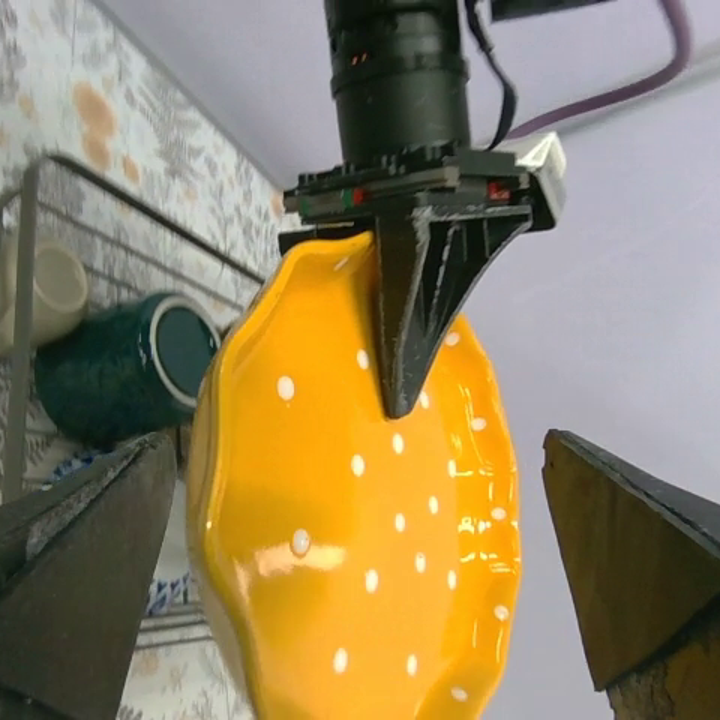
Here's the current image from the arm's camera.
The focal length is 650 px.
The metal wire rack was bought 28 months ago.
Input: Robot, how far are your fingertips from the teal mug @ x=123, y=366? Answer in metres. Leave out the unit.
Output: 0.262
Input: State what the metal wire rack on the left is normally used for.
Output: Holding and drying dishes
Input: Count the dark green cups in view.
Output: One
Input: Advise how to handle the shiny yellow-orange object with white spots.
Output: Grip it firmly but gently by the rim, and avoid knocking it against anything hard.
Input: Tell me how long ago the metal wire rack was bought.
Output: The metal wire rack was bought 28 months ago.
